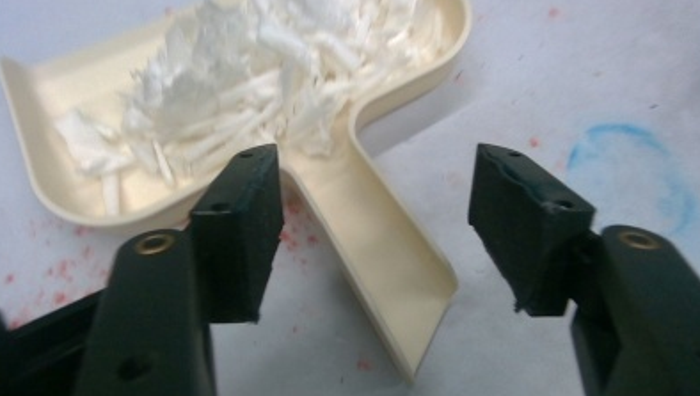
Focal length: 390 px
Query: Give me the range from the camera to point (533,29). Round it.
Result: 17 cm
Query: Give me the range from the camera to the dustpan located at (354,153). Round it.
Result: 14 cm
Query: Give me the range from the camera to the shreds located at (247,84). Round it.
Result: 14 cm
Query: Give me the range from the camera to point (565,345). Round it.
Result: 12 cm
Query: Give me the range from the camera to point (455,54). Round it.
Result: 14 cm
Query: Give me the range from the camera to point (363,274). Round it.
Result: 13 cm
